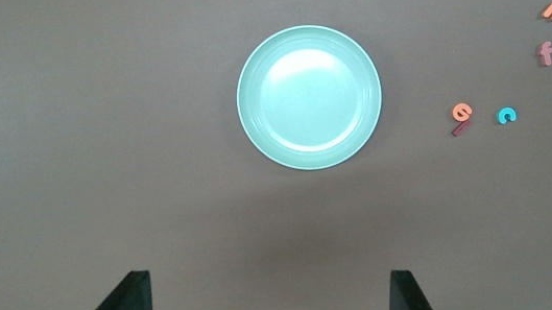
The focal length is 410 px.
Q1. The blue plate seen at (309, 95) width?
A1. 19.7 centimetres

